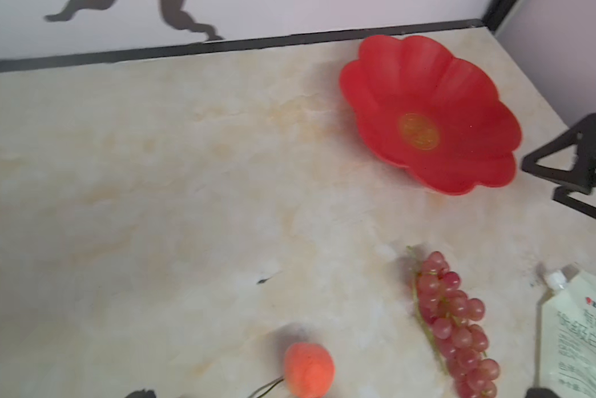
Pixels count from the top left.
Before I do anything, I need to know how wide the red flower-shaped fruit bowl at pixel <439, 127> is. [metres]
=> about 0.245 metres
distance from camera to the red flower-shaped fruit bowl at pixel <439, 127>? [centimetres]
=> about 55.2 centimetres
